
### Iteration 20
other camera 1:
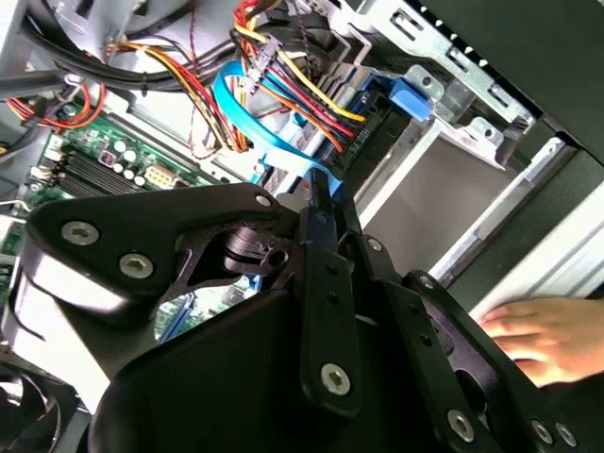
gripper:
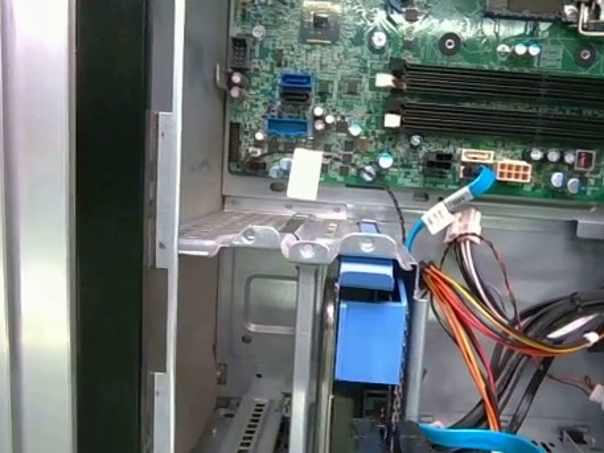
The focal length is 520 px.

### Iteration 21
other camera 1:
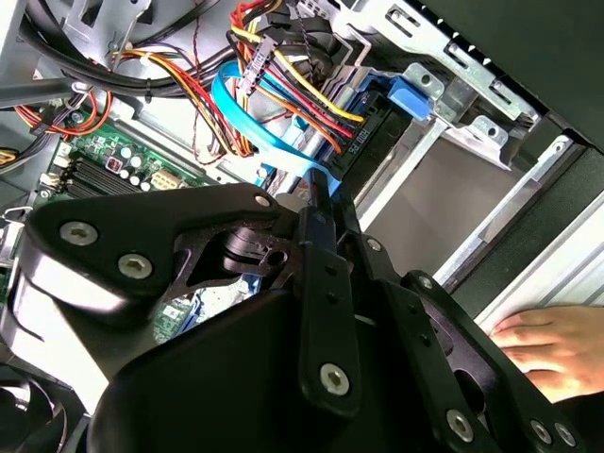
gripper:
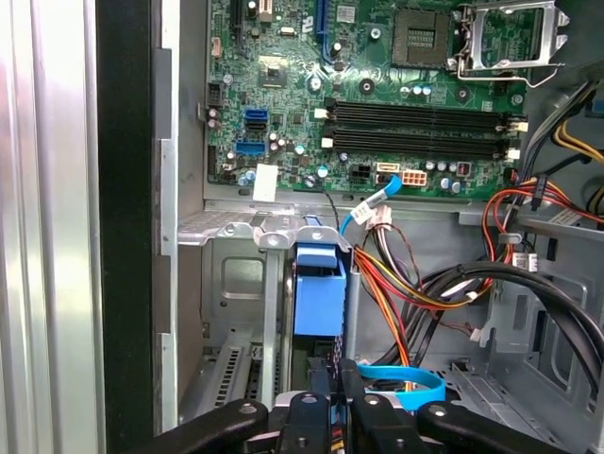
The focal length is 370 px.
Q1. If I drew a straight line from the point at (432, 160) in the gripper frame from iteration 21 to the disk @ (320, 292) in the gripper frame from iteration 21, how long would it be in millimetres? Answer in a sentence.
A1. The distance is about 179 mm.

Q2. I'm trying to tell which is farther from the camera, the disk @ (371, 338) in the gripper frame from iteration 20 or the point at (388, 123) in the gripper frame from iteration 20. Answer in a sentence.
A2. The point at (388, 123) in the gripper frame from iteration 20 is deeper.

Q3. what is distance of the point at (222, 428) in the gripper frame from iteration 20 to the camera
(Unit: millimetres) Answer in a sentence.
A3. It's about 299 mm away.

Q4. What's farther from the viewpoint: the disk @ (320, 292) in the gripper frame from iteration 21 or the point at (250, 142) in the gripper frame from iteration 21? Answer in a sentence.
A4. The point at (250, 142) in the gripper frame from iteration 21 is deeper.

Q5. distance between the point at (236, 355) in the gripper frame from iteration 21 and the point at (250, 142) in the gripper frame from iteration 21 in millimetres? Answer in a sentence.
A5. My estimate is 168 mm.

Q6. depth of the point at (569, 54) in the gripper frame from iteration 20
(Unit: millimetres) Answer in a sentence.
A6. The point at (569, 54) in the gripper frame from iteration 20 sits about 278 mm away.

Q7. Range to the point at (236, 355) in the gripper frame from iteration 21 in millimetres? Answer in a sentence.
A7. It's about 297 mm away.

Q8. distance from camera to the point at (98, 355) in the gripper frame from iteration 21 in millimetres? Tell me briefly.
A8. Somewhere near 329 mm.

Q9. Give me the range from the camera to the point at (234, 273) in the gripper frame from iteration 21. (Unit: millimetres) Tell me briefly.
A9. 316 mm from the camera.

